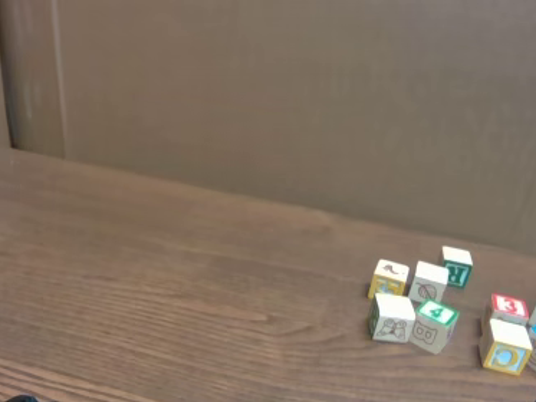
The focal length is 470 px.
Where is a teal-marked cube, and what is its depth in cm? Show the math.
Location: (456, 260)
Edges: (451, 284), (460, 249)
Size in pixels = √((460 − 451)² + (284 − 249)²) = 36 px
Physical size ≈ 3.8 cm
Distance = focal length × physical size ÷ size in pixels = 470 × 3.8 ÷ 36 = 49.6 cm
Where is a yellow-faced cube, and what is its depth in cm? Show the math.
Location: (505, 346)
Edges: (500, 370), (511, 323)
Size in pixels = √((511 − 500)² + (370 − 323)²) = 48 px
Physical size ≈ 4.1 cm
Distance = focal length × physical size ÷ size in pixels = 470 × 4.1 ÷ 48 = 40.1 cm
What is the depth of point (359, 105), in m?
0.58
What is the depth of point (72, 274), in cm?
43.1
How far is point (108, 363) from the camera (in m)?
0.34
